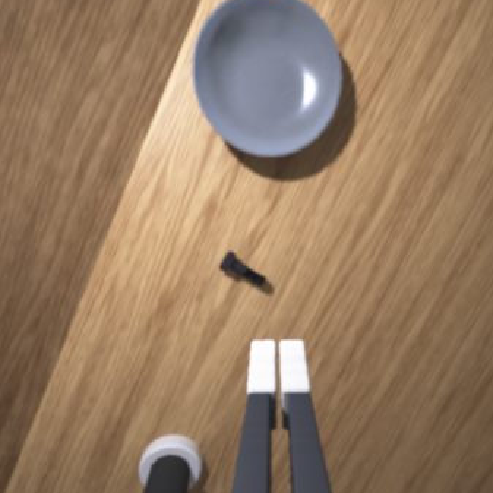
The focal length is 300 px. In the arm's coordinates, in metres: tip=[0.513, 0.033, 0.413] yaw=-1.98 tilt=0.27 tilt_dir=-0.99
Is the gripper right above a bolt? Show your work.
Bolt: at (240, 269)
Spot straight below the gripper: (241, 243)
Gap right in the picture ≈ -0.004 m
Gap up in the picture ≈ -0.032 m
Picture right, in the arm's axes = (cos(yaw), sin(yaw)) = (cos(-1.98), sin(-1.98)) = (-0.398, -0.917)
Picture up, in the arm's axes = (-sin(yaw), cos(yaw)) = (0.917, -0.398)
Move = gap right × picture right + gap up × picture up = -0.004 × (-0.398, -0.917) + (-0.032) × (0.917, -0.398) = (-0.028, 0.016) m
Goal = tip + move = (0.513, 0.033) + (-0.028, 0.016) = (0.485, 0.049) m
Distance to move = √((-0.028)² + 0.016²) = 0.032 m
Lined up (within 0.02 m)? 0.032 ≥ 0.02, so no
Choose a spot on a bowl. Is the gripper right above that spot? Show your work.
Bowl: at (266, 72)
Spot straight below the gripper: (241, 243)
Gap right in the picture ≈ 0.040 m
Gap up in the picture ≈ 0.209 m
Picture right, in the arm's axes = (cos(yaw), sin(yaw)) = (cos(-1.98), sin(-1.98)) = (-0.398, -0.917)
Picture up, in the arm's axes = (-sin(yaw), cos(yaw)) = (0.917, -0.398)
Move = gap right × picture right + gap up × picture up = 0.040 × (-0.398, -0.917) + 0.209 × (0.917, -0.398) = (0.176, -0.120) m
Goal = tip + move = (0.513, 0.033) + (0.176, -0.120) = (0.689, -0.087) m
Distance to move = √(0.176² + (-0.120)²) = 0.213 m
Lined up (within 0.02 m)? 0.213 ≥ 0.02, so no
